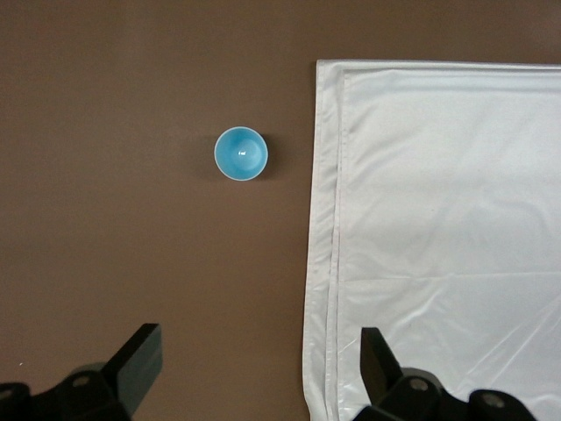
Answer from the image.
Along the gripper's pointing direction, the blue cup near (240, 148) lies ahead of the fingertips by 41.6 centimetres.
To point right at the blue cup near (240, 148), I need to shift 6.2 centimetres to the left and 13.6 centimetres up.
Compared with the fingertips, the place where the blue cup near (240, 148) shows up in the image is higher.
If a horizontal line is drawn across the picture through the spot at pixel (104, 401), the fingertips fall above it.
